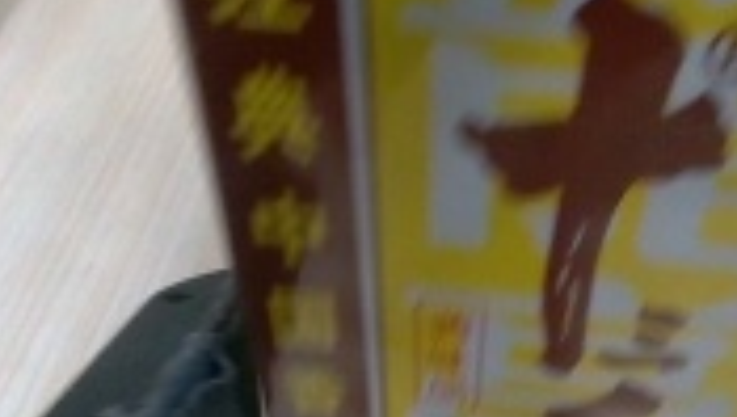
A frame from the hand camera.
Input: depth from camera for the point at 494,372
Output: 7.7 cm.
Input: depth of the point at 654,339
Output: 7.2 cm.
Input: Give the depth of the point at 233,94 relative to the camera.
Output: 6.2 cm.
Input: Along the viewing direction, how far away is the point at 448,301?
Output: 7.2 cm.
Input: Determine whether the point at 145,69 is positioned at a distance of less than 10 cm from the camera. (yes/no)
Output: No.
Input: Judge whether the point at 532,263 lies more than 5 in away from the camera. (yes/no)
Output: No.
